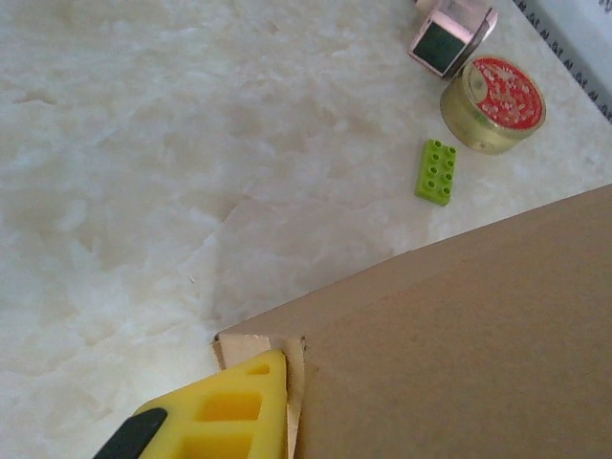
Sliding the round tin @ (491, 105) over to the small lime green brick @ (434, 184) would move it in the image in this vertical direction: down.
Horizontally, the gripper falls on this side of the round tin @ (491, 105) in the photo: left
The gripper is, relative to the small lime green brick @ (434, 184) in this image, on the left.
